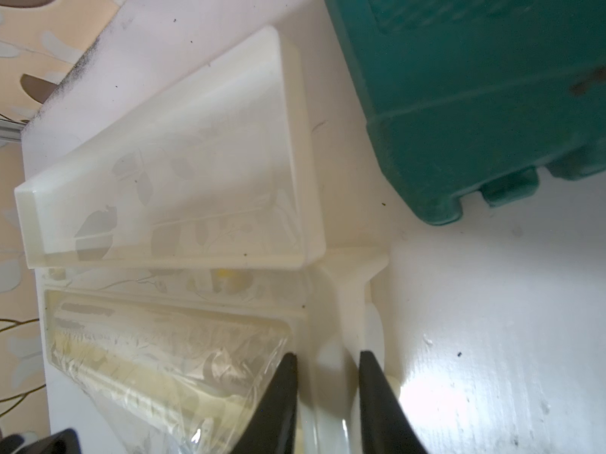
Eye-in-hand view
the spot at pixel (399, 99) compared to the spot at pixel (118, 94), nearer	spot at pixel (399, 99)
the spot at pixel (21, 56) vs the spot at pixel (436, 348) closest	spot at pixel (436, 348)
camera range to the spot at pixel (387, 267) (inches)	6.0
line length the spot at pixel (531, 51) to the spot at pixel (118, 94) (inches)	16.1
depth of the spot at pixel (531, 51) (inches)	2.9
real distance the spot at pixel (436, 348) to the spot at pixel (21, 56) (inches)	26.2
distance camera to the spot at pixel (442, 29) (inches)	3.5
